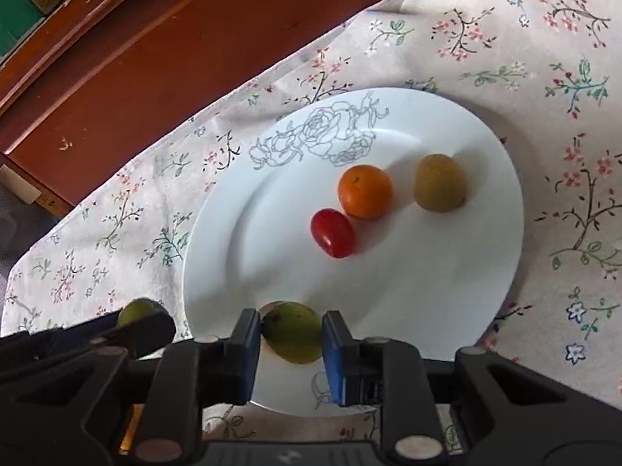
from the camera's view, the red tomato at column 331, row 228 is, relative to the white plate at column 427, row 279, on the left.
Vertical direction in the photo, the white plate at column 427, row 279 to the orange at column 364, row 188: up.
To get the red tomato at column 331, row 228 to the position of the orange at column 364, row 188, move it in camera terms 1.7 centimetres right, 2.0 centimetres up and 0.4 centimetres back.
